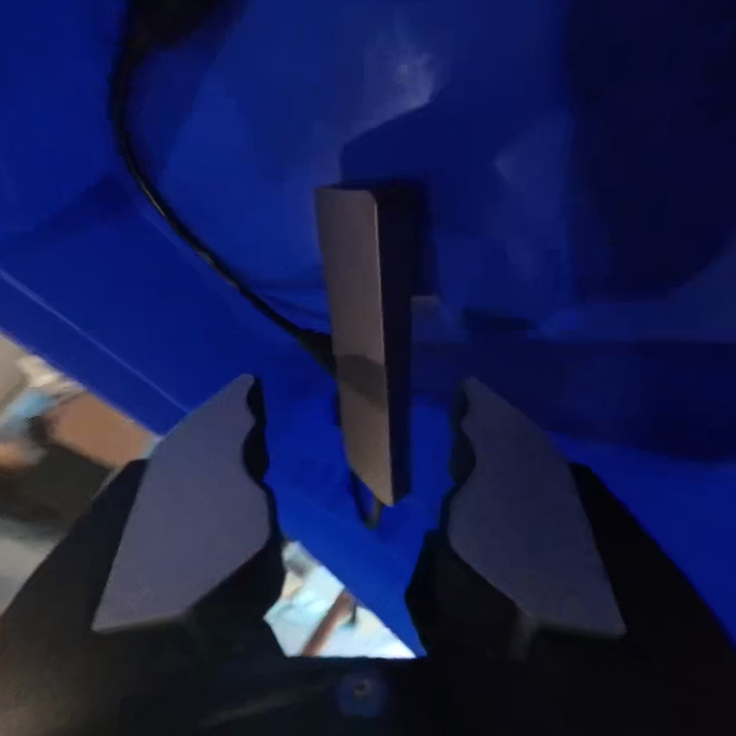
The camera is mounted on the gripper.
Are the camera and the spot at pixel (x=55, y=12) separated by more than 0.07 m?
Yes
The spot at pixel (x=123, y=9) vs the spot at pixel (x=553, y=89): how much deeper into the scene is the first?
0.046 m
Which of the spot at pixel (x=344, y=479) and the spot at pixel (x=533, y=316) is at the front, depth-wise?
The spot at pixel (x=533, y=316)
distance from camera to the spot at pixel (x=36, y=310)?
0.213 m
